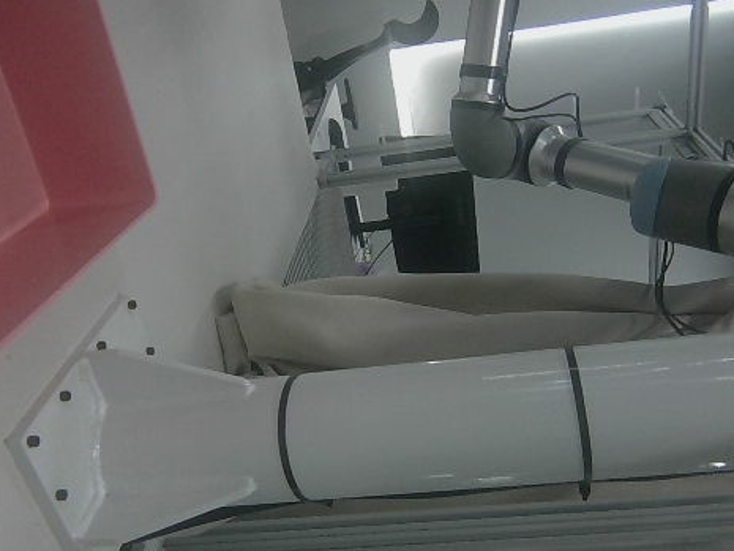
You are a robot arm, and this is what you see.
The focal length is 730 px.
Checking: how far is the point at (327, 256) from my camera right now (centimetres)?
The depth of the point at (327, 256) is 187.7 cm.
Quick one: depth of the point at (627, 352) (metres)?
From the lens, the point at (627, 352) is about 0.634 m away.
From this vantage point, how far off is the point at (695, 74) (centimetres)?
The point at (695, 74) is at a depth of 162.3 cm.
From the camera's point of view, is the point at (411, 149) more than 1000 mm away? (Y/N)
Y.
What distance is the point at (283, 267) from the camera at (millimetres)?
The depth of the point at (283, 267) is 1450 mm.
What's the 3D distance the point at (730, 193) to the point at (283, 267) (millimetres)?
From the point at (730, 193) to the point at (283, 267) it is 825 mm.
